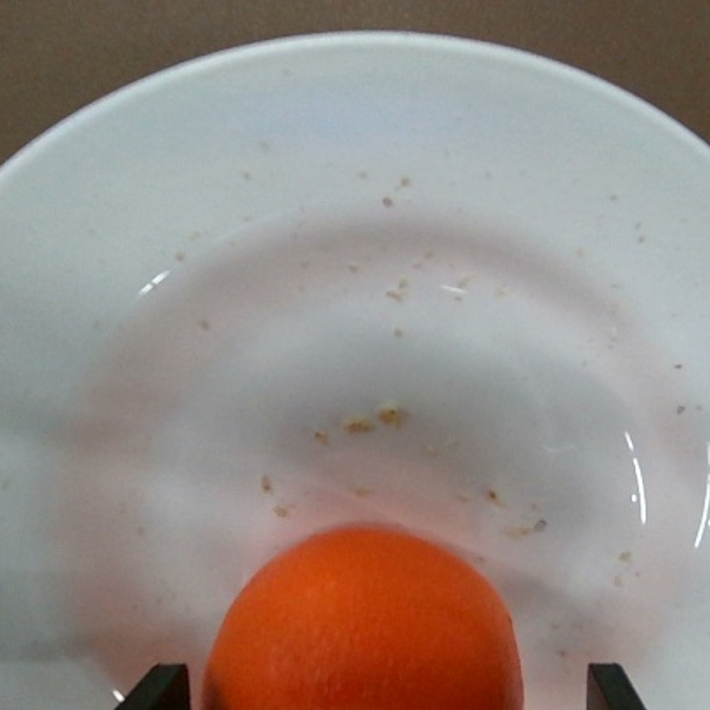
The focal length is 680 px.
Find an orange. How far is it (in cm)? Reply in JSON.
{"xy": [363, 679], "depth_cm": 13.2}
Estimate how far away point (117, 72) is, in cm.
13.9
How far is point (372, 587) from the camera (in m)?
0.141
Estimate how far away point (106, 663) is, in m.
0.178
